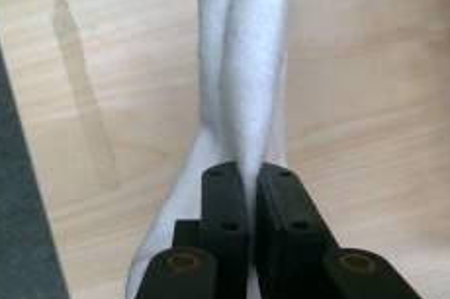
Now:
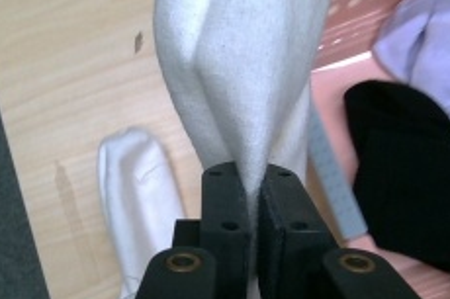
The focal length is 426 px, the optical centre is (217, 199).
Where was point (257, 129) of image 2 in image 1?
moved
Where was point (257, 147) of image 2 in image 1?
moved
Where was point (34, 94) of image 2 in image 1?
out of view
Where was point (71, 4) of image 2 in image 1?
out of view
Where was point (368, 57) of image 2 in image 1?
out of view
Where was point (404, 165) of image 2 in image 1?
out of view
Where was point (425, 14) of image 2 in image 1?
out of view
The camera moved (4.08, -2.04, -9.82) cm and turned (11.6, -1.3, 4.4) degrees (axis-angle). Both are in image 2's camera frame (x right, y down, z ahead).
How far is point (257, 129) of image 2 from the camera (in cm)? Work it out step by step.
In image 1: it moved, so can't triangulate
Depth by eye ≈ 10.2 cm
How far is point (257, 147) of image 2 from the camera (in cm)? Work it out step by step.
In image 1: it moved, so can't triangulate
Depth by eye ≈ 10.4 cm
